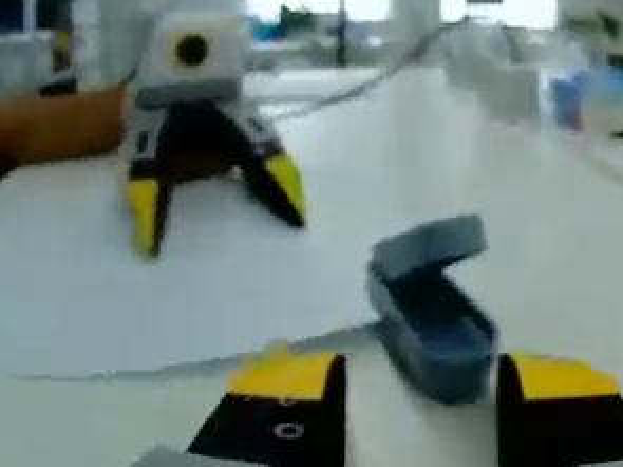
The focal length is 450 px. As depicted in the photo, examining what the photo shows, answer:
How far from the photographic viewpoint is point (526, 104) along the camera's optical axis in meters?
0.488

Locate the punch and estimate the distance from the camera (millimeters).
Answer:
[431,315], 140 millimeters

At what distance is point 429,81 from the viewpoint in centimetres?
81.0

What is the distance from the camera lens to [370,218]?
265mm

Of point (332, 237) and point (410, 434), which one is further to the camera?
point (332, 237)

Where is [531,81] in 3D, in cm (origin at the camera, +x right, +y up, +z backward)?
(26.6, 18.3, -47.8)

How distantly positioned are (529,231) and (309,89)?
0.590 meters

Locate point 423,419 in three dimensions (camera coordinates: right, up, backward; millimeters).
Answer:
(31, -59, -128)

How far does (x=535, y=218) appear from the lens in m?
0.243

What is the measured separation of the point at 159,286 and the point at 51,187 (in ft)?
0.703

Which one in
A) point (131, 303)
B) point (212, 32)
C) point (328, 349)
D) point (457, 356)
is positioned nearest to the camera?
point (457, 356)

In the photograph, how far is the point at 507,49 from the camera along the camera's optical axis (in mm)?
521

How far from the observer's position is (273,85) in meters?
0.825

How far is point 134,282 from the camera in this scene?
0.698ft

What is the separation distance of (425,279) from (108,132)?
37.4cm

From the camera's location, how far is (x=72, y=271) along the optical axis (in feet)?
0.722

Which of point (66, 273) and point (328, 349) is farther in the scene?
point (66, 273)

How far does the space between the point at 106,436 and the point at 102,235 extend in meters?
0.161
